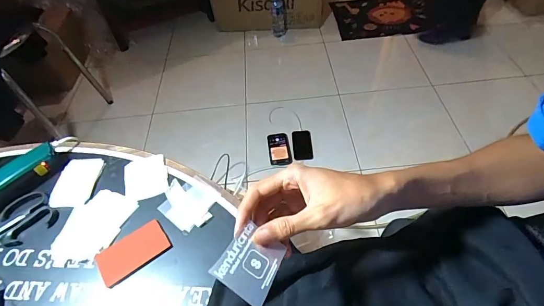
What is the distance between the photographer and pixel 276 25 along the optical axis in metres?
1.668

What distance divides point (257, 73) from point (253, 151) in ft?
1.792

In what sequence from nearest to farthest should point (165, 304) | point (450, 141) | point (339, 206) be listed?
point (339, 206) < point (165, 304) < point (450, 141)

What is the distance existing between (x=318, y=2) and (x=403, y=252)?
1.517 meters

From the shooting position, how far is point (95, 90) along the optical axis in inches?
57.23

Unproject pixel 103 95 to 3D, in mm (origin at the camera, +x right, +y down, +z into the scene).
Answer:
(-731, -249, 1463)

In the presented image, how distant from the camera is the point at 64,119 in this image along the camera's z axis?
1473 millimetres

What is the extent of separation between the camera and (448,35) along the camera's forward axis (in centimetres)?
157.1

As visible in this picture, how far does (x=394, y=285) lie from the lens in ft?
1.259

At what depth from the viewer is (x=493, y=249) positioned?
0.360m

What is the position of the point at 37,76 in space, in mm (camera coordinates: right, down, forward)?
(-972, -317, 1409)

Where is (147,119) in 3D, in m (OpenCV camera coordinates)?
(-0.539, -0.145, 1.460)

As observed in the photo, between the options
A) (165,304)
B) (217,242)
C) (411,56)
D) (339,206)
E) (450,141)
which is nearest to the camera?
(339,206)

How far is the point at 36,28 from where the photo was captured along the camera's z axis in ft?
4.180

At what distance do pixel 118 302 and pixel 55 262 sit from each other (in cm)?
10.7

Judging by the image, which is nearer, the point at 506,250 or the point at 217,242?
the point at 506,250

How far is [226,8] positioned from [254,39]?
0.655 feet

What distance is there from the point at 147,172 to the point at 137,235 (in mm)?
107

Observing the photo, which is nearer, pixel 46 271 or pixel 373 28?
pixel 46 271

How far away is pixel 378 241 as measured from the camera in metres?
0.453

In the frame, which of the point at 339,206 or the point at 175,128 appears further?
the point at 175,128

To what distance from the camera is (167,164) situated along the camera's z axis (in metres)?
0.528

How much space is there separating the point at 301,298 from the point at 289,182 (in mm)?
141
